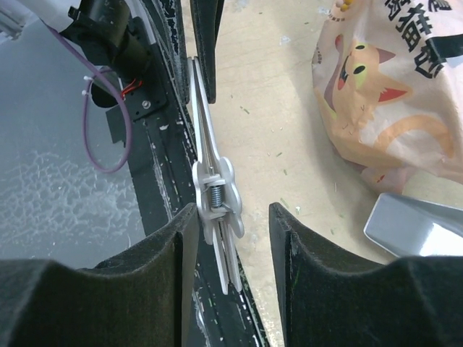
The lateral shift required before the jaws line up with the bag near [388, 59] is 13 centimetres to the right.
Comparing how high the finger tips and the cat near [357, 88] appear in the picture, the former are lower.
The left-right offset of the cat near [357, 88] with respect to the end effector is 12 centimetres to the right.
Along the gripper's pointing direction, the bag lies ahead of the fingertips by 15 centimetres.
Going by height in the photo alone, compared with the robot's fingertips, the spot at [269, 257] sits lower.
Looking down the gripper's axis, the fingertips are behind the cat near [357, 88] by 15 centimetres.
